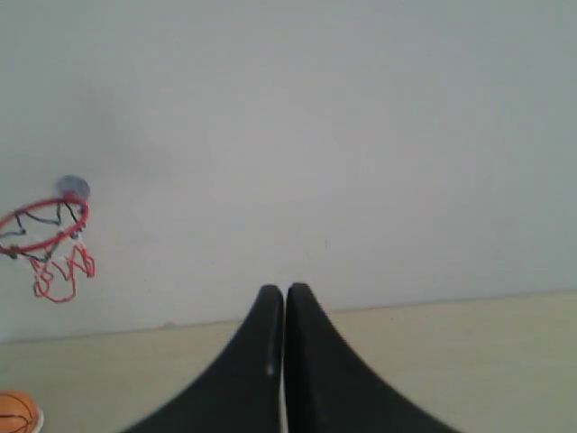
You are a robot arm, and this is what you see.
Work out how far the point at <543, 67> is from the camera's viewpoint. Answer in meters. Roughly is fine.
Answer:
The camera is 0.51 m from the point at <543, 67>.
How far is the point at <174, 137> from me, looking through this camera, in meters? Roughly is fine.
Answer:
Close to 0.54 m.
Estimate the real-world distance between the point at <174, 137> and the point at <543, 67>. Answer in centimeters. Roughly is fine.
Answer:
~43 cm
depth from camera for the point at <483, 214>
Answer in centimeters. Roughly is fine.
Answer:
58 cm or so.
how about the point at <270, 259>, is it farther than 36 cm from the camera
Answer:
yes
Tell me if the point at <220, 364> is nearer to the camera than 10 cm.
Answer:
yes
